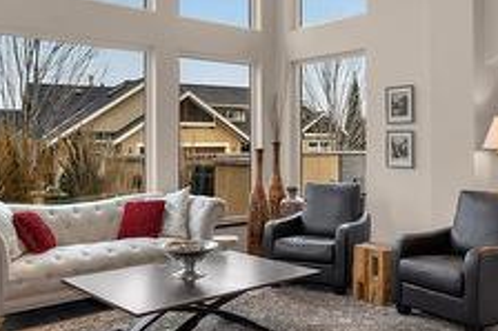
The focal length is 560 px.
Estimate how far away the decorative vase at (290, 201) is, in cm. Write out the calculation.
Endpoints: (290, 185), (290, 215)
Real size ≈ 32.9 cm
Size in pixels = 215 - 185 = 30 px
Distance from the camera = focal length * real size / size in pixels = 560 * 32.9 / 30 = 614.1 cm
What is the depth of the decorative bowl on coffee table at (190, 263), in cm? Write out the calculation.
Endpoints: (165, 248), (217, 248)
Real size ≈ 33.3 cm
Size in pixels = 217 - 165 = 52 px
Distance from the camera = focal length * real size / size in pixels = 560 * 33.3 / 52 = 358.6 cm
